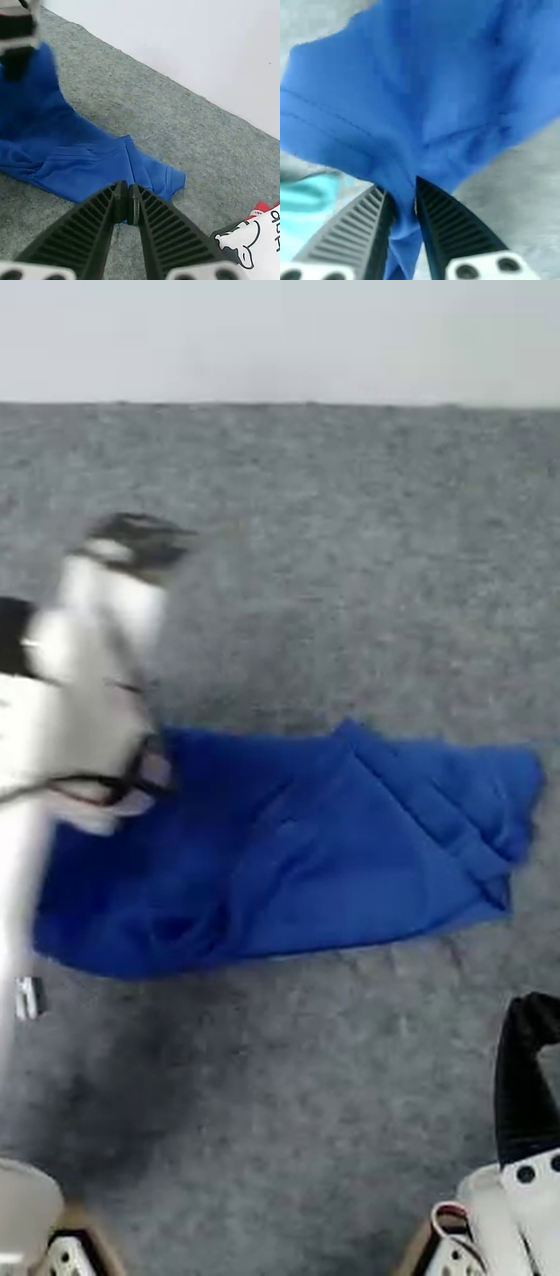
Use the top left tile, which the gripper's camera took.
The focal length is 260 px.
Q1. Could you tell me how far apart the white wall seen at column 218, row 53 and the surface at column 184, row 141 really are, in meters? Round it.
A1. Roughly 0.20 meters.

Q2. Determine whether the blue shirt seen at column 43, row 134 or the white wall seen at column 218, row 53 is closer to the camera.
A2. The blue shirt.

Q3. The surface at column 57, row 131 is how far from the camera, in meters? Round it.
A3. Roughly 0.37 meters.

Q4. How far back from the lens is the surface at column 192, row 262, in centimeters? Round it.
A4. Roughly 8 centimeters.

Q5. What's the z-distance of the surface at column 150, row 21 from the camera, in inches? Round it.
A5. Roughly 21 inches.

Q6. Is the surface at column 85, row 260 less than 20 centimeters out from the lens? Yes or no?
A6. Yes.

